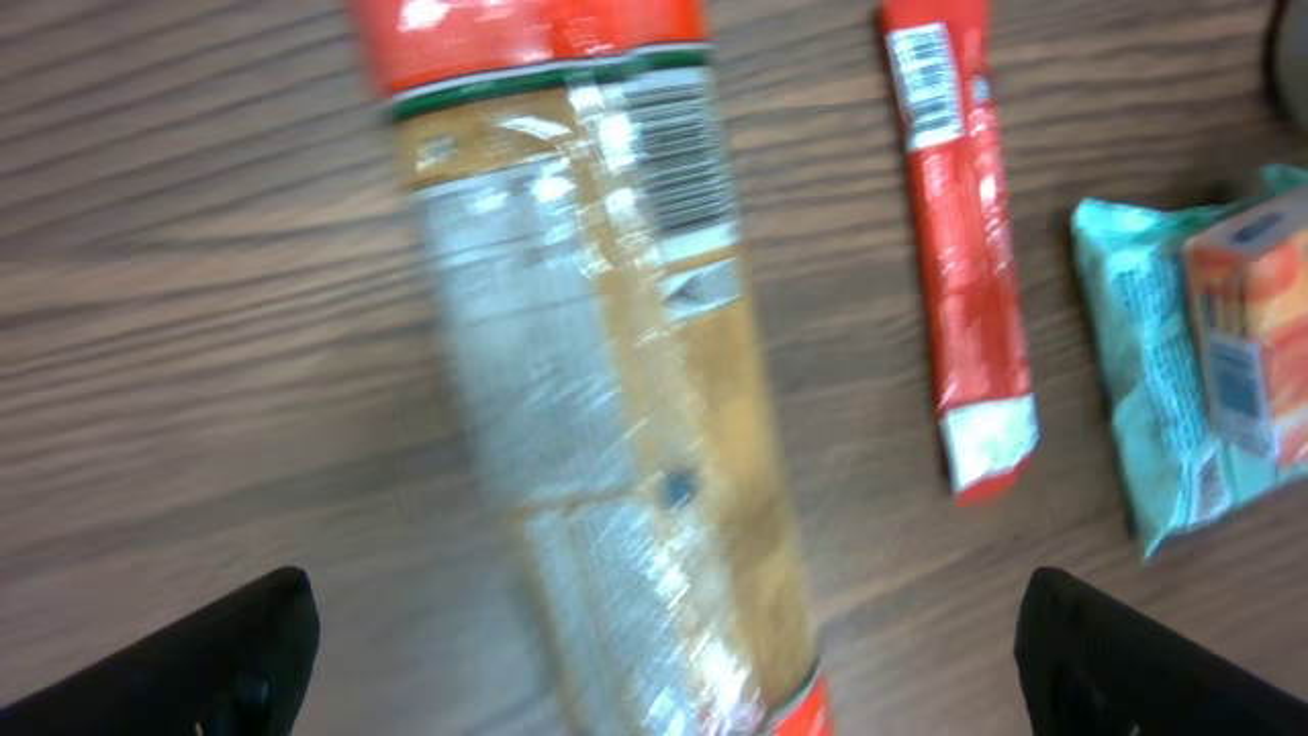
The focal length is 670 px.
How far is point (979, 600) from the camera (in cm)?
24.0
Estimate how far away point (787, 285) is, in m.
0.203
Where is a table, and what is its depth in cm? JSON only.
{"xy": [184, 307], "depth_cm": 17.5}
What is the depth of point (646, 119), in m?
0.156
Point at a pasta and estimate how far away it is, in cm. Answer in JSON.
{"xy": [593, 389], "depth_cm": 16.2}
